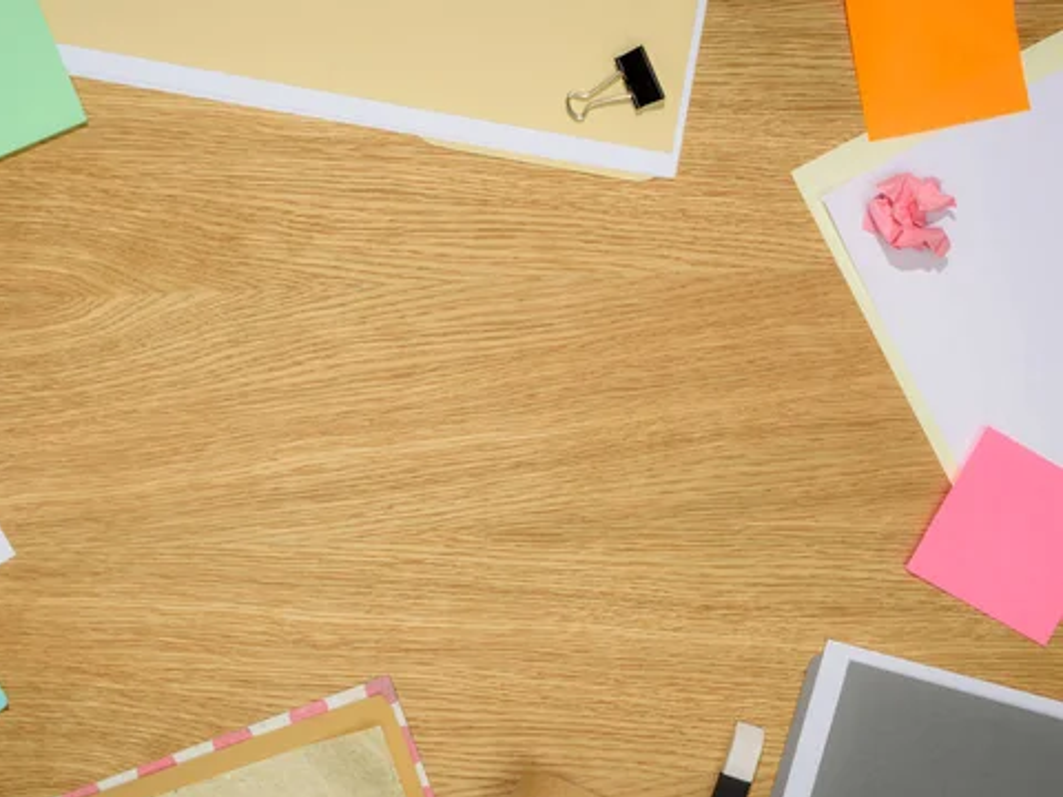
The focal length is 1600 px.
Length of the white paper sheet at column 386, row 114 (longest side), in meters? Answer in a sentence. The true length of the white paper sheet at column 386, row 114, not its pixel size, is 0.286 meters.
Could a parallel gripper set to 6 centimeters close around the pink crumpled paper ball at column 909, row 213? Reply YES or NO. YES.
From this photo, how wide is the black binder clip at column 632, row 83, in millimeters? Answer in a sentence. Measured across, the black binder clip at column 632, row 83 comes to 25 millimeters.
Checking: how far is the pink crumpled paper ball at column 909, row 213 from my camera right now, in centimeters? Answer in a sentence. Along the camera's viewing axis, the pink crumpled paper ball at column 909, row 213 is 74.4 centimeters out.
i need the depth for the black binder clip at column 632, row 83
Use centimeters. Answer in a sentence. From the viewpoint of this photo, the black binder clip at column 632, row 83 is 74.1 centimeters away.
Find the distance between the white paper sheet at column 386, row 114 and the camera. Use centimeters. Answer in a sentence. Seen from the camera, the white paper sheet at column 386, row 114 lies at a depth of 74.3 centimeters.
